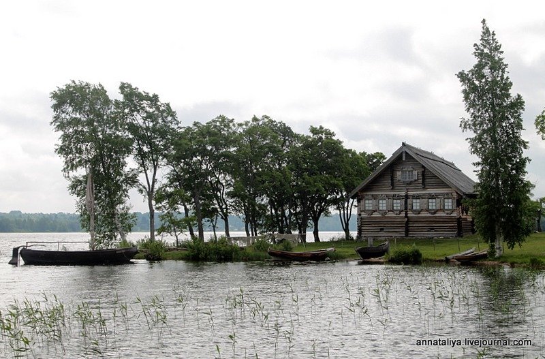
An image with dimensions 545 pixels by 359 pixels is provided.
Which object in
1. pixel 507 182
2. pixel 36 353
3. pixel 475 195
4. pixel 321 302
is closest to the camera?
pixel 36 353

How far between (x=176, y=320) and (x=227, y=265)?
24.9 meters

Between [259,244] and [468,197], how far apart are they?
2114 cm

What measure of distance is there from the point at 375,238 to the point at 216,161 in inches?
707

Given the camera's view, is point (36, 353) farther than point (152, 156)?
No

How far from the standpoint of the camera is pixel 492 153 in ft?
131

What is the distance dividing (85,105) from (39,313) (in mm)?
41495

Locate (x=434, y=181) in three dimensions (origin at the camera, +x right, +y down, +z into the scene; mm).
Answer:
(15524, 195, 57875)

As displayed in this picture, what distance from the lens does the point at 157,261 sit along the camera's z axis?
172 feet

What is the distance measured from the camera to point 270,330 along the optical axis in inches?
787

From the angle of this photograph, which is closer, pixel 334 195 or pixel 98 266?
pixel 98 266

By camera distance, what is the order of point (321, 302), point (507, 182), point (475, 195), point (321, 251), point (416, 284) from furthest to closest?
point (475, 195) > point (321, 251) > point (507, 182) > point (416, 284) > point (321, 302)

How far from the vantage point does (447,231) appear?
5709 centimetres

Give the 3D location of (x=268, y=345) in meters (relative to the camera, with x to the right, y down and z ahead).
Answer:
(-0.13, 4.90, 17.92)

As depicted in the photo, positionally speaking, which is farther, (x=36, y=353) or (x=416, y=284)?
(x=416, y=284)

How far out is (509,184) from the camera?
1583 inches

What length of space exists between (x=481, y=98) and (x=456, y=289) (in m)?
18.3

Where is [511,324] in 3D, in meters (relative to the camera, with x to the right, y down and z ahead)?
(7.84, 4.75, 19.83)

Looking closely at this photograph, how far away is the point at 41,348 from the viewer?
705 inches

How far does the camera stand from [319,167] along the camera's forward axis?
219 feet

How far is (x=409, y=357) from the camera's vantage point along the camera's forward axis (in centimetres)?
1603

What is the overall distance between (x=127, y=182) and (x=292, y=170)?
1754 cm

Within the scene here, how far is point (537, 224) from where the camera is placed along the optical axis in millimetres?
66062
